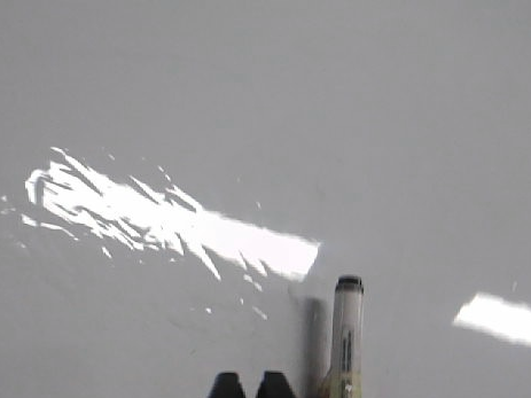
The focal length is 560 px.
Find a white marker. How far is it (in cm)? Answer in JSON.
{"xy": [345, 375], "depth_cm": 28.8}
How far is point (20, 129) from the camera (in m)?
0.26
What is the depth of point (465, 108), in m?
0.42
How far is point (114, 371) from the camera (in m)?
0.25
